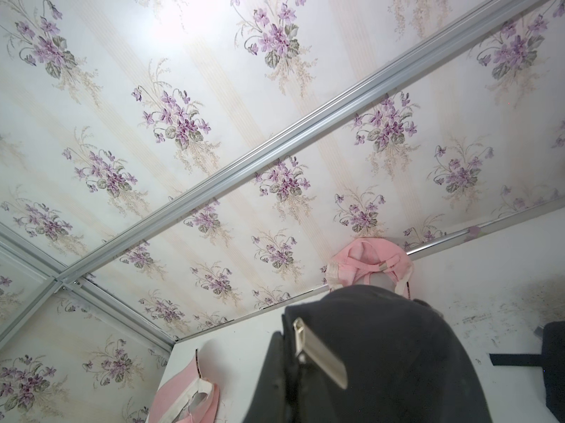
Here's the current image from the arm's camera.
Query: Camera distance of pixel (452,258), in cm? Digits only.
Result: 51.3
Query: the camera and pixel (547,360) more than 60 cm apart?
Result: no
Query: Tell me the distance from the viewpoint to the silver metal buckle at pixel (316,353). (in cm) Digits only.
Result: 7.7
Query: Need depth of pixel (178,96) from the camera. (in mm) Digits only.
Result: 440
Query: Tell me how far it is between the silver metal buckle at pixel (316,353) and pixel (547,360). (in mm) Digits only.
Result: 449
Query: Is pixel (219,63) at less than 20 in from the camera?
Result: yes
